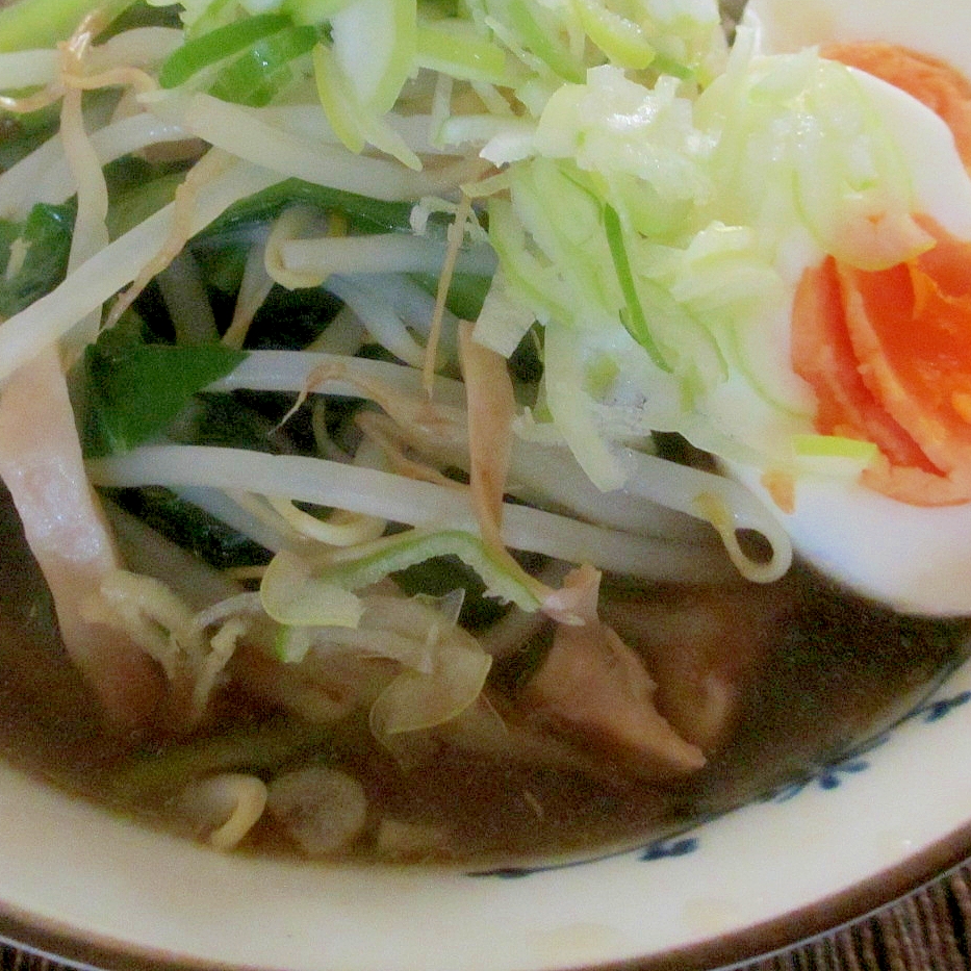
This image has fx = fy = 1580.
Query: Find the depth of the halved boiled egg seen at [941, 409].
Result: 15.5 cm
